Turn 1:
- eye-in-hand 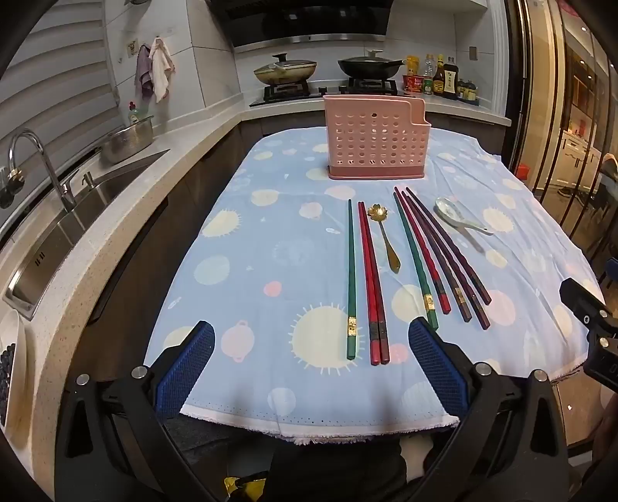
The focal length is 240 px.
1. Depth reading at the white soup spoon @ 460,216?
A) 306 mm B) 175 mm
A
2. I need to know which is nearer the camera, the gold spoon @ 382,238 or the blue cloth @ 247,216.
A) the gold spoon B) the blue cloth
A
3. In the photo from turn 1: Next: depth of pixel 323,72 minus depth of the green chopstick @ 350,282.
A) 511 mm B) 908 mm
B
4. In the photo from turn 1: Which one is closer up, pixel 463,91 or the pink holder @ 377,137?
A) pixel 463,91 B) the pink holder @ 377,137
B
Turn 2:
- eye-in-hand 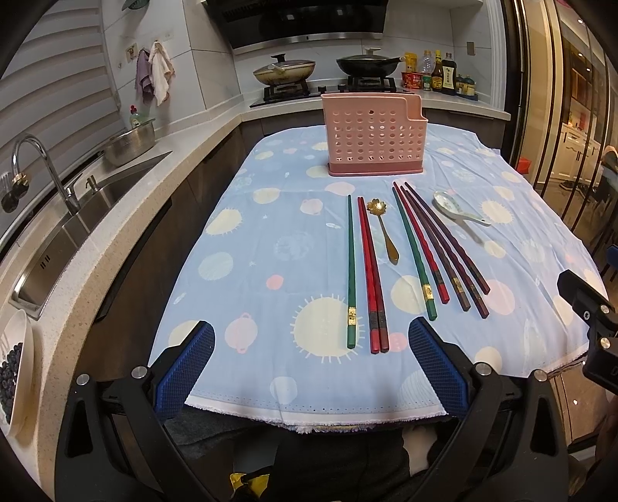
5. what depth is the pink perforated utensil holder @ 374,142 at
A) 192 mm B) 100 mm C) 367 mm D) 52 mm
C
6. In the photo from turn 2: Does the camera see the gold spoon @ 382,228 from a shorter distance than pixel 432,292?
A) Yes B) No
B
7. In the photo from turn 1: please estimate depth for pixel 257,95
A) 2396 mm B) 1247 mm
B
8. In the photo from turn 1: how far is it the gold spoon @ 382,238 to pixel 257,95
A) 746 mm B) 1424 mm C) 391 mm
B
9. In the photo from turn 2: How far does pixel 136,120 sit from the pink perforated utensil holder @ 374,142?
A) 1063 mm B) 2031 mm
A
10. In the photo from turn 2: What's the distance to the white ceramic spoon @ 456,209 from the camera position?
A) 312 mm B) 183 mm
A
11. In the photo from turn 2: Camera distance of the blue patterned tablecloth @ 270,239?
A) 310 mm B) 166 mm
A
